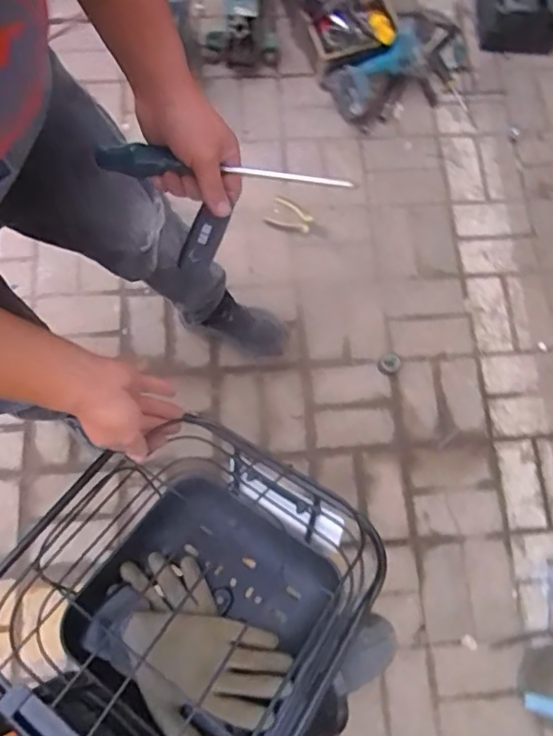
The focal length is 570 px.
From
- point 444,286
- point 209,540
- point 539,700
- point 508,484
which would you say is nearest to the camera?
point 209,540

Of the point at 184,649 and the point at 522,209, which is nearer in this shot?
the point at 184,649

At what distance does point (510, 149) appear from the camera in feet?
4.732

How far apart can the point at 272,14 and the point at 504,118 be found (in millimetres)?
674

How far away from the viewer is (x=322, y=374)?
1275 mm

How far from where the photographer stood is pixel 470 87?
1493 mm

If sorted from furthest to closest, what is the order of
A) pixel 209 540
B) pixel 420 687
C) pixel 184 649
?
pixel 420 687, pixel 209 540, pixel 184 649

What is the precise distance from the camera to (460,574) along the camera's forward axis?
3.773 ft

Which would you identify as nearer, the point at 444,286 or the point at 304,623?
the point at 304,623

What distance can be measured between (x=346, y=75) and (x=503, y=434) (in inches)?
36.13

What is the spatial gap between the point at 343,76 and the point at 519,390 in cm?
85.1

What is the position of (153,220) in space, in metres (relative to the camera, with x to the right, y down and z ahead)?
(-0.165, -0.198, 0.770)

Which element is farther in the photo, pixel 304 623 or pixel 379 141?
pixel 379 141

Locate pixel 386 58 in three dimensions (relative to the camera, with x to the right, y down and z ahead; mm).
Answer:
(269, -759, 1402)

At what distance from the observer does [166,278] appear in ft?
3.154

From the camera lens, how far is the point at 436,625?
3.667 feet

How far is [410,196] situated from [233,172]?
964 millimetres

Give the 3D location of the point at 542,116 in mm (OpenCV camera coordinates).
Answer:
(697, -661, 1493)

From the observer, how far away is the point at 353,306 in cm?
132.8

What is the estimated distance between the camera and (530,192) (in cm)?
140.4

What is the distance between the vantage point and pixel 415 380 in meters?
1.267

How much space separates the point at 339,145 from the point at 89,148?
930 mm

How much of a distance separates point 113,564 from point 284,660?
8.83 inches
